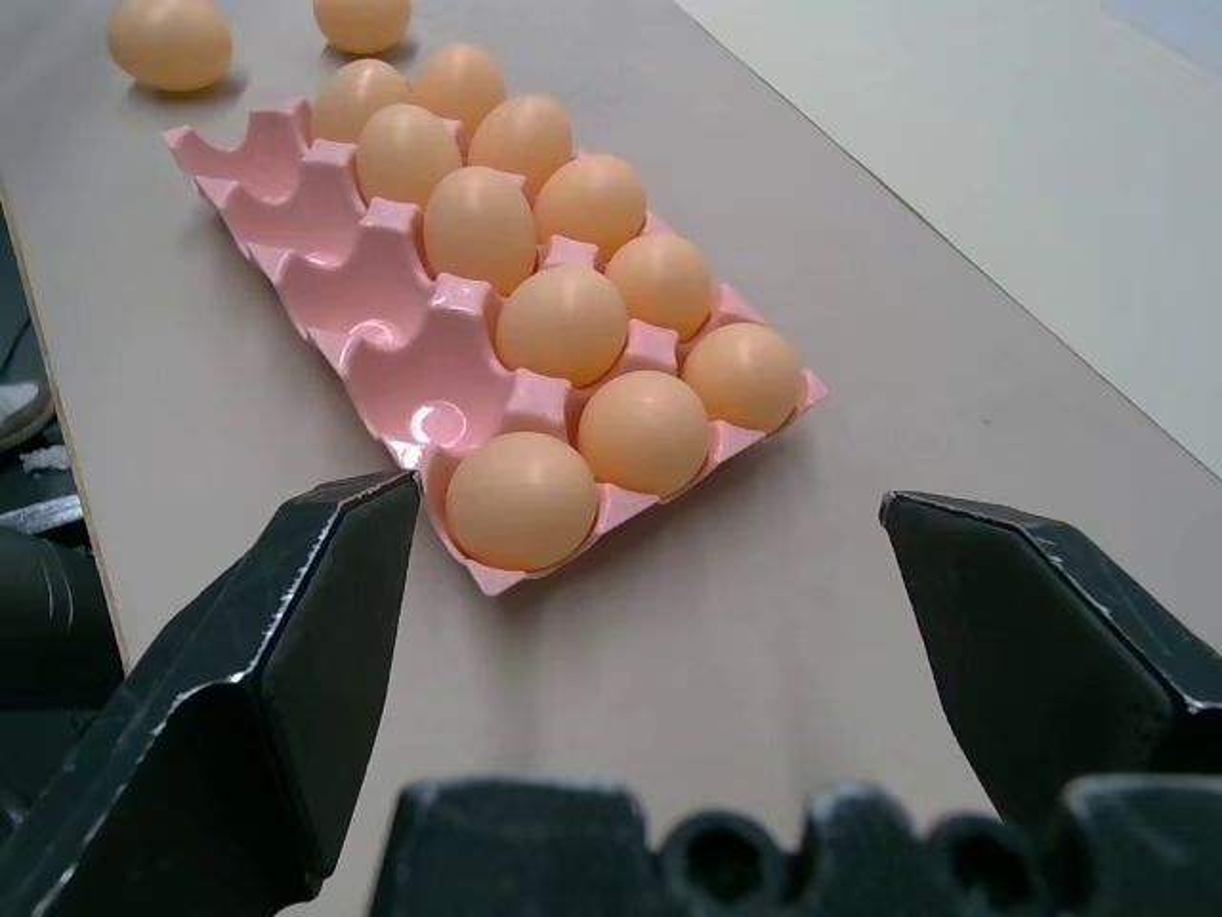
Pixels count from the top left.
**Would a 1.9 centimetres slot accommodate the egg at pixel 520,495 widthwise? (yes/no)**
No

